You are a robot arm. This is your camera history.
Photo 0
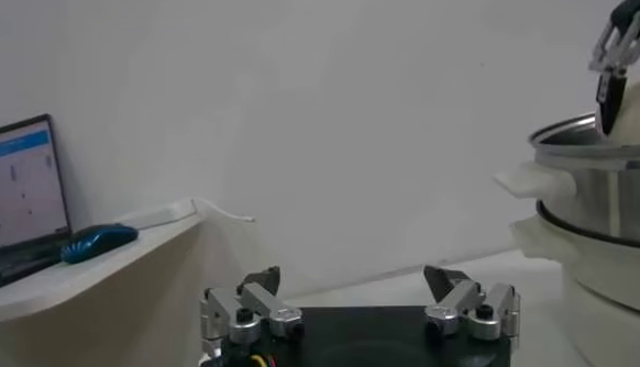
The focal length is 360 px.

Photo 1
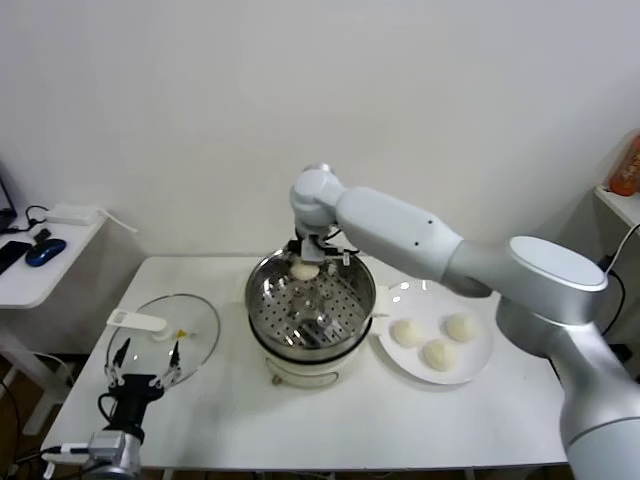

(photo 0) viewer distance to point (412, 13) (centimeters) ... 60
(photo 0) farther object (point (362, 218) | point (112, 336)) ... point (112, 336)
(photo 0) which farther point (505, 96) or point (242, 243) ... point (242, 243)
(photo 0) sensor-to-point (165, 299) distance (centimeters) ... 73
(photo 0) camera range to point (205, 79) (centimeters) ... 66
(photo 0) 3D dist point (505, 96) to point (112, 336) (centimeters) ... 89
